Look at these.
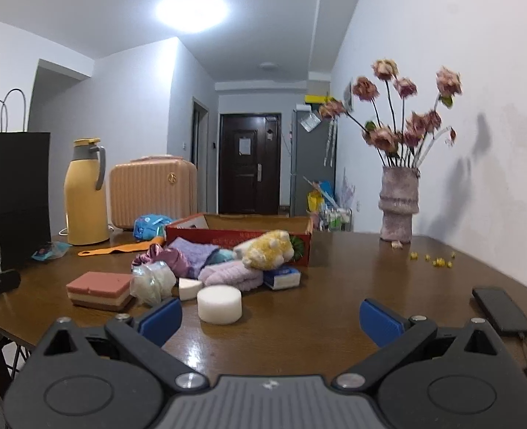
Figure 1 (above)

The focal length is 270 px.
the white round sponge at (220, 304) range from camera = 32.3 centimeters
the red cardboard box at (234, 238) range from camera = 56.7 centimeters
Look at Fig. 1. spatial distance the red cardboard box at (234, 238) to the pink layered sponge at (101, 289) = 29.9 centimeters
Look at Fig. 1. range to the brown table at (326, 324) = 32.8 centimeters
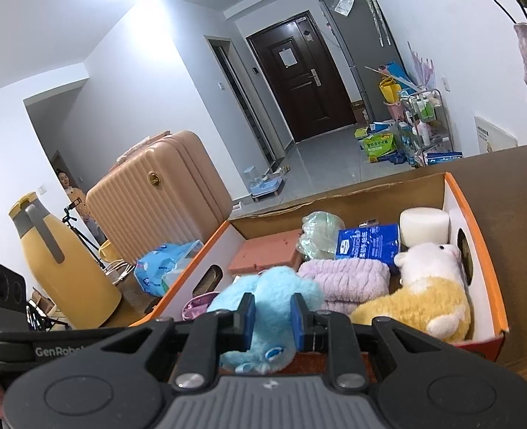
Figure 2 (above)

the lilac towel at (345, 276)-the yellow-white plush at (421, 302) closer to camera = the yellow-white plush
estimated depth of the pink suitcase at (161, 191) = 48.2 centimeters
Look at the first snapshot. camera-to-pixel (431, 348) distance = 7.0 centimeters
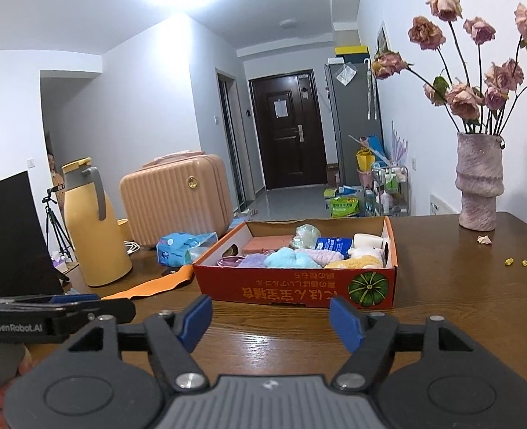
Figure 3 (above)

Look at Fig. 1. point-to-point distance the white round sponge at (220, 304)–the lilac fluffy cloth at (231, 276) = 8.3 centimeters
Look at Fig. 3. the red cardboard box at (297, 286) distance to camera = 39.0 centimeters
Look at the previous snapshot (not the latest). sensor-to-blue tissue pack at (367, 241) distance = 28.9 centimeters
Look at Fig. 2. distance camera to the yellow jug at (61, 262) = 41.0 centimeters
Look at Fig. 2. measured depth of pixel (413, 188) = 29.3 centimeters
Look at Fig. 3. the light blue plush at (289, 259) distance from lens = 42.9 centimeters
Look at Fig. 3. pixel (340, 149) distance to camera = 299.3 centimeters
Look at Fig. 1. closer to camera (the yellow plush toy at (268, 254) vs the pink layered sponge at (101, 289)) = the pink layered sponge
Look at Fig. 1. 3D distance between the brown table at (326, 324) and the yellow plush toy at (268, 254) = 14.6 centimeters
